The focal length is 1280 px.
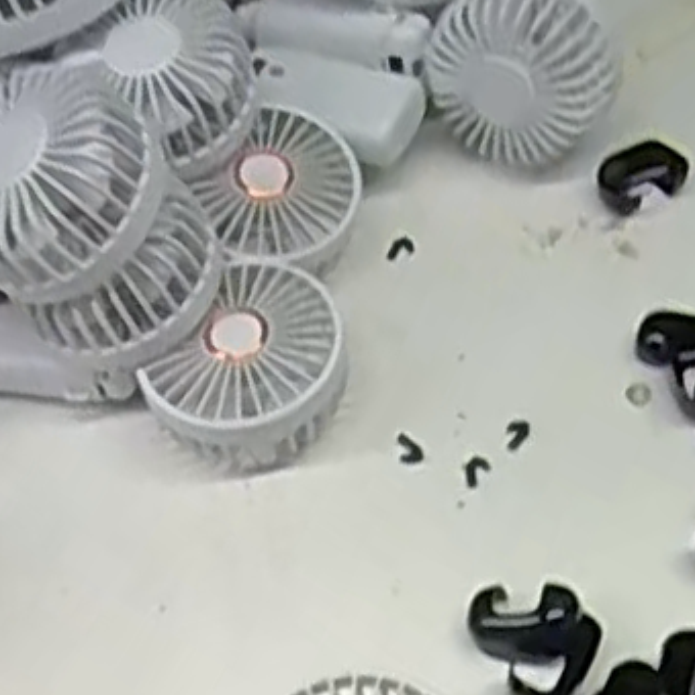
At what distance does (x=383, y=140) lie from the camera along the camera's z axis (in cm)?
61.4

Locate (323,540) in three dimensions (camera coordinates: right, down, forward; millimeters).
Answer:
(-10, 80, 522)

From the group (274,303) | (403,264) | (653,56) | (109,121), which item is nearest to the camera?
(109,121)

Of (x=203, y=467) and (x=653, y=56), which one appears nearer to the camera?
(x=203, y=467)

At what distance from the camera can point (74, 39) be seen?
1.879ft

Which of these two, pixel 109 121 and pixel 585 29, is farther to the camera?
pixel 585 29

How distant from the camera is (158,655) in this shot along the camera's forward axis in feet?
1.633

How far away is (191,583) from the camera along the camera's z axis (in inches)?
20.38

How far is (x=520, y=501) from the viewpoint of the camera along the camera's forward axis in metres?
0.529

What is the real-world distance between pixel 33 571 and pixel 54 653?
1.60 inches

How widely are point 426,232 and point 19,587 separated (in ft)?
0.843

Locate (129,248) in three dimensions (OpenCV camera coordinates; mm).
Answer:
(-83, -37, 494)

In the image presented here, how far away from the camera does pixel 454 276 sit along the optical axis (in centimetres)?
61.3

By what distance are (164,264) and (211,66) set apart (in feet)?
0.336

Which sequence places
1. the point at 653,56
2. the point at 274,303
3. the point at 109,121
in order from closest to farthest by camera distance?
the point at 109,121 → the point at 274,303 → the point at 653,56

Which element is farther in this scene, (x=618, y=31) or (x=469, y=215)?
(x=618, y=31)

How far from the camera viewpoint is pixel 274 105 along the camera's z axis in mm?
618

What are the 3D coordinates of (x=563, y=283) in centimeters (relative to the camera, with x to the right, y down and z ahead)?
(10.1, -3.0, 60.6)

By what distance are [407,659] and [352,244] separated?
0.711ft

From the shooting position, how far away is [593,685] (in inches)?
18.10

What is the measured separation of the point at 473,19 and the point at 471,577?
259 millimetres

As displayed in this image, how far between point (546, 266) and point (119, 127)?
217mm

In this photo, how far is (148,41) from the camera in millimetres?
578
